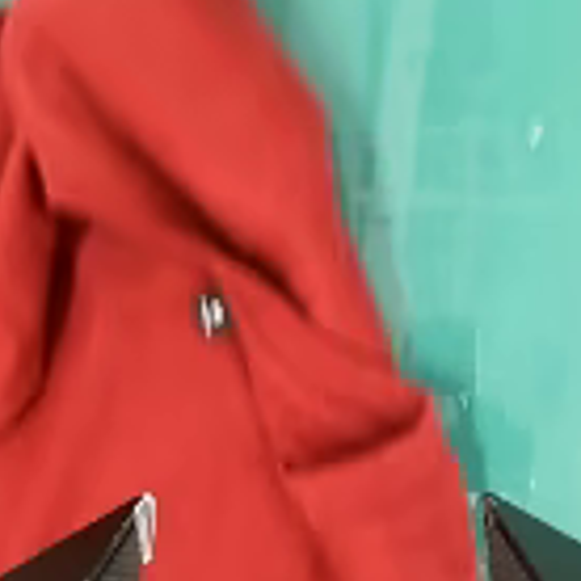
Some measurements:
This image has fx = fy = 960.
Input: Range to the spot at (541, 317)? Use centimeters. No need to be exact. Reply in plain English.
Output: In this image, the depth of the spot at (541, 317) is roughly 36 centimeters.
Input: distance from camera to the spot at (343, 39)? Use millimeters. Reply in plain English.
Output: In camera coordinates, the spot at (343, 39) has a depth of 380 millimeters.
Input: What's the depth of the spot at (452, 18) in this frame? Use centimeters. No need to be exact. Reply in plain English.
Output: The spot at (452, 18) lies at roughly 38 centimeters from the camera.
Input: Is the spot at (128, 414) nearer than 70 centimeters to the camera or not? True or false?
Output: true
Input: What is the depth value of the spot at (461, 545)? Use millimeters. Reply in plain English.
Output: The spot at (461, 545) sits 320 millimeters from the camera.
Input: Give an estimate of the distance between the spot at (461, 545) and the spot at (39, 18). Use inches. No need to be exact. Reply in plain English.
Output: The direct distance between the spot at (461, 545) and the spot at (39, 18) works out to 9 inches.
